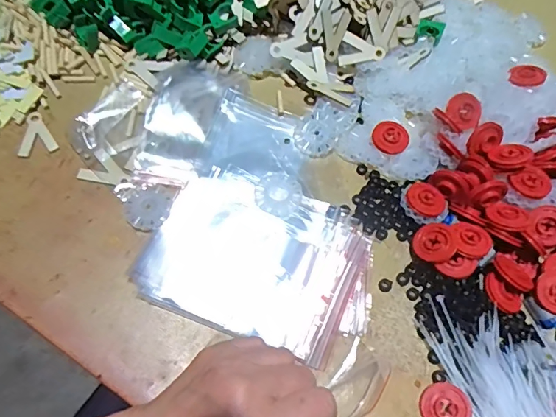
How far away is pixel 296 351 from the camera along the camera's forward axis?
30.6 centimetres

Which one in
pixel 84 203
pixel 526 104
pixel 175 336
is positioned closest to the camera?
pixel 175 336

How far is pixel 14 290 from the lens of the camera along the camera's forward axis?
0.31m

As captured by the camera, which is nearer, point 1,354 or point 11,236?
point 11,236

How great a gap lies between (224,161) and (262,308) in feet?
0.42

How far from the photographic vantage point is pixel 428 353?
32.8cm

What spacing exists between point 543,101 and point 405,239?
0.19 meters

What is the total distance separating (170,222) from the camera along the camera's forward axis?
1.122ft

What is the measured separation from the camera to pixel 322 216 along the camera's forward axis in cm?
35.6

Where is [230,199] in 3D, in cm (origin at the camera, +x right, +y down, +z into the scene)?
(-4.0, -0.8, 35.0)

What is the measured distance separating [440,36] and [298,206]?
0.22 meters

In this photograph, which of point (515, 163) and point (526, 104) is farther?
point (526, 104)

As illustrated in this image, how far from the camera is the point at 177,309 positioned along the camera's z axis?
0.32 meters

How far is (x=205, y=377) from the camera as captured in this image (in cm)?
26.1

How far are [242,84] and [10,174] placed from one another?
0.718 feet

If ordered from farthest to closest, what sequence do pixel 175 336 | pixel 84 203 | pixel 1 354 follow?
pixel 1 354, pixel 84 203, pixel 175 336

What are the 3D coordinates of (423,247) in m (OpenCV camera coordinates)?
(0.115, 0.031, 0.348)

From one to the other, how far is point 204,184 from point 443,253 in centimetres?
19.9

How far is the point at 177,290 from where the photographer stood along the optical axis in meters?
0.32

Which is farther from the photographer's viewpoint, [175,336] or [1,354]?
[1,354]

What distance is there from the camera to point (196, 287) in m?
0.32

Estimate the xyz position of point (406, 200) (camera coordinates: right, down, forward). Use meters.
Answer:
(0.107, -0.007, 0.364)

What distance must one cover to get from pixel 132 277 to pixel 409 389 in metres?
0.22
